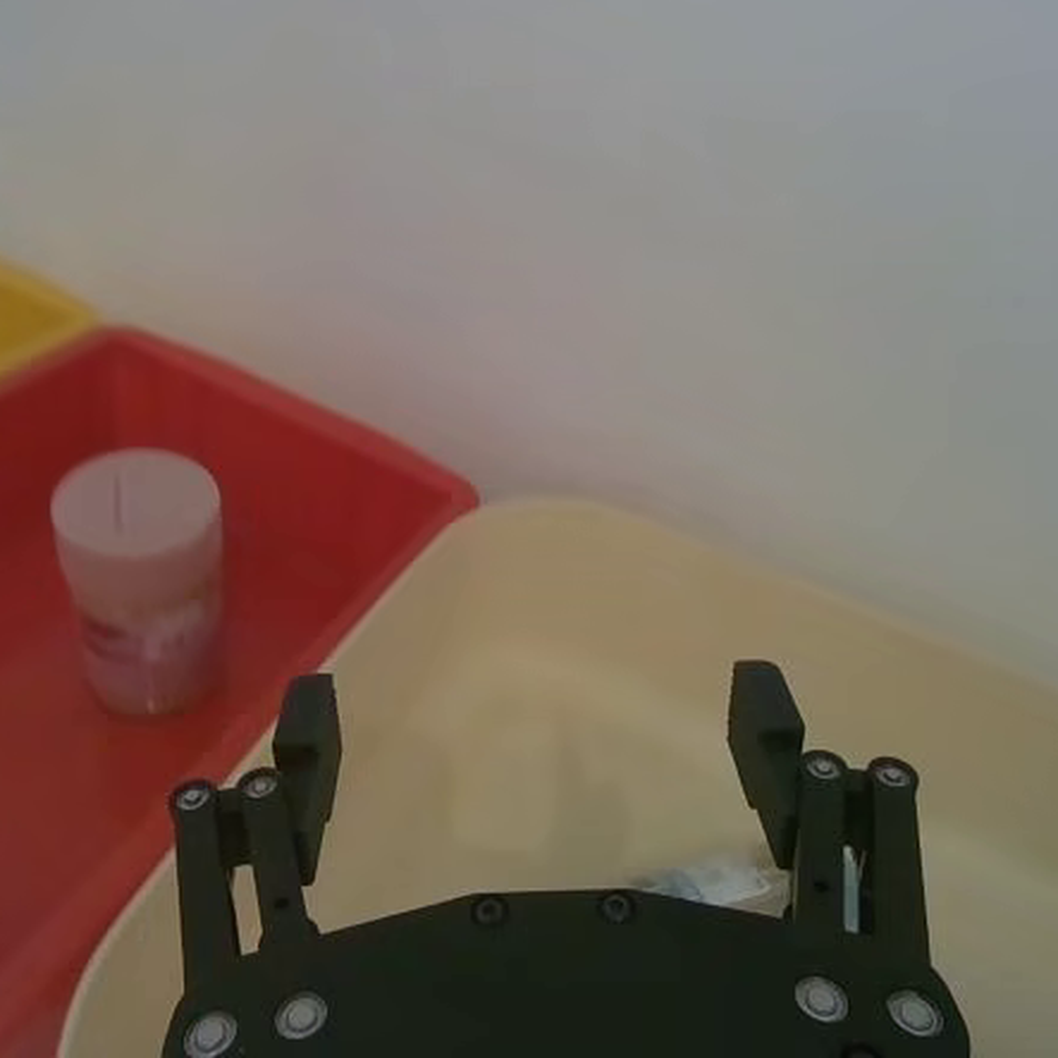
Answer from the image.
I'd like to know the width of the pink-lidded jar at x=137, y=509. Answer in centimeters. 4.5 centimeters
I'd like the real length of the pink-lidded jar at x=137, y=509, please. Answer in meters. My estimate is 0.089 meters.
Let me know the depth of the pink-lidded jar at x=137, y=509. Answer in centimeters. I'd estimate 28.7 centimeters.
